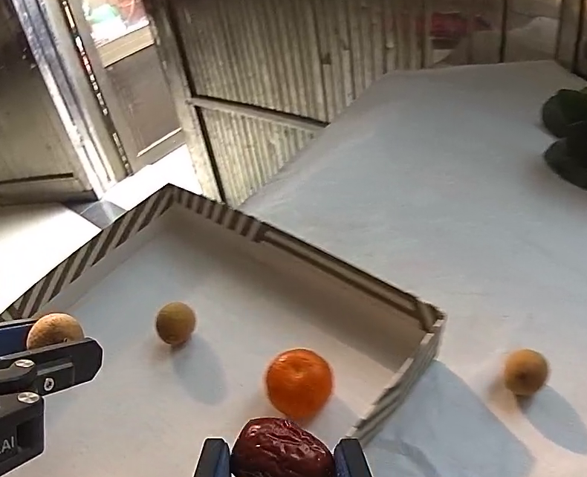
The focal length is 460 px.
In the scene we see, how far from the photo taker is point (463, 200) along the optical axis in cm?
33.8

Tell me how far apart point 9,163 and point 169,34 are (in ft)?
4.74

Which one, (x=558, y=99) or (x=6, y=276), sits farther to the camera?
(x=6, y=276)

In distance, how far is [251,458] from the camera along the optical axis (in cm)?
10.5

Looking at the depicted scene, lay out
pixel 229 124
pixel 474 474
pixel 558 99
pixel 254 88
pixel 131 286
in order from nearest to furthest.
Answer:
pixel 474 474
pixel 131 286
pixel 558 99
pixel 254 88
pixel 229 124

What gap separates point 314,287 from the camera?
275 millimetres

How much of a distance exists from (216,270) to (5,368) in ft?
0.59

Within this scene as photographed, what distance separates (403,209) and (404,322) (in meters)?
0.12

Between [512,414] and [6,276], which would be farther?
[6,276]

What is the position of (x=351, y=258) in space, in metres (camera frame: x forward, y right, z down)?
(0.303, 0.038, 0.013)

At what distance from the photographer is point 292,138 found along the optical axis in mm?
984

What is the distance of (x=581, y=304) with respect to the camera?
25.1cm

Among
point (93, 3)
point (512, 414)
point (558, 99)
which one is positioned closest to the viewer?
point (512, 414)

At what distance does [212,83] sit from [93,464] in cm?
97.1

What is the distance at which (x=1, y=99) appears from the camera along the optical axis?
1.67m

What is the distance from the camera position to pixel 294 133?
96.6 cm

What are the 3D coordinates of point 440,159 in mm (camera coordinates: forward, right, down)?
(383, 127, -73)

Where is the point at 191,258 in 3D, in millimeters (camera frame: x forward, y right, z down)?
(321, -72, 13)

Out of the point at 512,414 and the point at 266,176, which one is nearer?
the point at 512,414

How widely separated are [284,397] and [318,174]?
221 mm

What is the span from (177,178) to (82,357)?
1.85 metres

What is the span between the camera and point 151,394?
24.0 centimetres

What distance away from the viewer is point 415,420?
211mm
